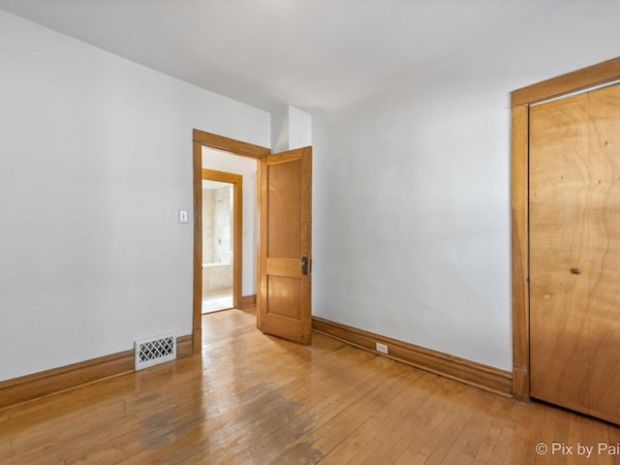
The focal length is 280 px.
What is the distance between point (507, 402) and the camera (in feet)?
6.61

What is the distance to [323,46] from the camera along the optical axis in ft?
7.39

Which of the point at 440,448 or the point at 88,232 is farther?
the point at 88,232

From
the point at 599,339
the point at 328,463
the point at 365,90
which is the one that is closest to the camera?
the point at 328,463

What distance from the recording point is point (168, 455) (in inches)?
59.8

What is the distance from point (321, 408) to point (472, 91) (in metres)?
2.67

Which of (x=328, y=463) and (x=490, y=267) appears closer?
(x=328, y=463)

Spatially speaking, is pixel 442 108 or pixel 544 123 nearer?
pixel 544 123

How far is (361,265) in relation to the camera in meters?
3.07

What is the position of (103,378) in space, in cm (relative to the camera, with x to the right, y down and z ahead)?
(-170, 120, 233)

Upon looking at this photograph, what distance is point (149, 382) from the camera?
7.57ft

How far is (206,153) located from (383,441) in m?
4.11

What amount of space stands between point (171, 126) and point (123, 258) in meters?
1.32

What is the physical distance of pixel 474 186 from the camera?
228cm

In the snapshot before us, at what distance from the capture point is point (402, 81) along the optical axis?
273cm

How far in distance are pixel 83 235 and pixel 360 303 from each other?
2598mm

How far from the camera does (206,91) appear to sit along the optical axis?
118 inches

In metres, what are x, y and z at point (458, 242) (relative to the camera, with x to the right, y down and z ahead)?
(1.24, 0.08, 2.36)

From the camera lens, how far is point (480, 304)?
224 centimetres

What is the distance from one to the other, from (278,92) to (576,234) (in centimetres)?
284

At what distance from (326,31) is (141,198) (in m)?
2.07

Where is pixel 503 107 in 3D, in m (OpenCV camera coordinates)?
(1.45, -0.94, 2.13)

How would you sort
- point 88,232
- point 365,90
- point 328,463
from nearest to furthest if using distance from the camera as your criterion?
point 328,463
point 88,232
point 365,90
